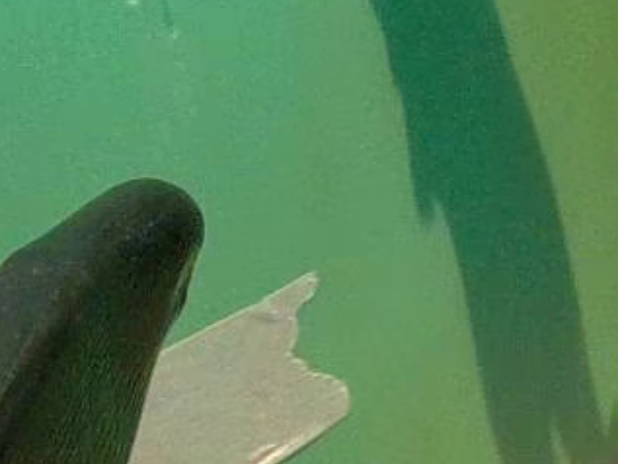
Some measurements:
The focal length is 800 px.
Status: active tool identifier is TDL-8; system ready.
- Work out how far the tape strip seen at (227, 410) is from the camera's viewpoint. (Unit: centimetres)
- 18.3 cm.
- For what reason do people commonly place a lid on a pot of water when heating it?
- A lid retains heat, so the water boils sooner.
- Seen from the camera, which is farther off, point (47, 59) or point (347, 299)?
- Point (347, 299).
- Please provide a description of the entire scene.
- A dark, rounded gripper finger enters from the lower left, in front of a smooth green surface. Beside it is a pale, flat strip with a torn, jagged end. A broad, dark shadow curves down the right side of the surface.
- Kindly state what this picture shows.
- The picture shows a close view of a green surface with a pale, ragged-ended strip, a dark gripper finger and a curved shadow.
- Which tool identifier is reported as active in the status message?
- TDL-8
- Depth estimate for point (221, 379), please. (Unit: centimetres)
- 17.9 cm.
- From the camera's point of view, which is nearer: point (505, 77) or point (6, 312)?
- Point (6, 312).
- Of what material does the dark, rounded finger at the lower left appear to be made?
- Dark plastic or rubber
